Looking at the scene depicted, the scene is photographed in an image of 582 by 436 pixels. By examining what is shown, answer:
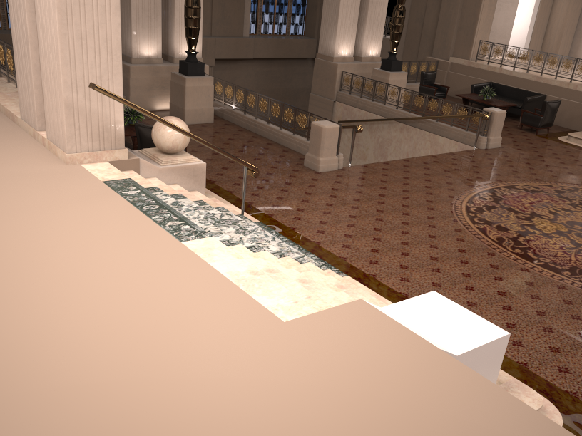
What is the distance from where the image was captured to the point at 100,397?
139 inches

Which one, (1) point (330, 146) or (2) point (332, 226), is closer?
(2) point (332, 226)

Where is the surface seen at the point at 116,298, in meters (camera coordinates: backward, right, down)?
(-4.60, -1.29, 0.59)

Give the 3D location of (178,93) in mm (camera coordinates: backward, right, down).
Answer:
(-13672, -2369, -2599)

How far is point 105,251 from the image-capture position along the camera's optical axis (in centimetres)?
533

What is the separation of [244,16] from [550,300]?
18.4 meters

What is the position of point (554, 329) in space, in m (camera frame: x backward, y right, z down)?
(-6.75, 2.88, 1.21)

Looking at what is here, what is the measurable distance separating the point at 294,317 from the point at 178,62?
37.5ft

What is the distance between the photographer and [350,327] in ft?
14.8

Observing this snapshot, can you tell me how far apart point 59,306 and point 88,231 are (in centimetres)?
136

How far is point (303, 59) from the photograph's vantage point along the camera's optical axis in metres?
25.8

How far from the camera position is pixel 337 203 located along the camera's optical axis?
9.92 meters

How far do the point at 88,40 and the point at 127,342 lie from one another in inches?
165

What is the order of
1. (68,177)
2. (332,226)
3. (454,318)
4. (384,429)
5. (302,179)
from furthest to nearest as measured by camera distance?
(302,179)
(332,226)
(68,177)
(454,318)
(384,429)

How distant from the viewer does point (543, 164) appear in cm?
1336

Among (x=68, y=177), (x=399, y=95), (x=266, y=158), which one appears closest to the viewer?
(x=68, y=177)

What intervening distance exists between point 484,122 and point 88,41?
31.2 feet

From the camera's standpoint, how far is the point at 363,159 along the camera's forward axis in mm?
17119

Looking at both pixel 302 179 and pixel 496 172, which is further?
pixel 496 172

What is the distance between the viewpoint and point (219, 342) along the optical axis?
4.17 m

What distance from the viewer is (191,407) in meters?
3.50

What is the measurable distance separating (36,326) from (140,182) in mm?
3516

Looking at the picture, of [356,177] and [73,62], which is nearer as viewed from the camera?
[73,62]
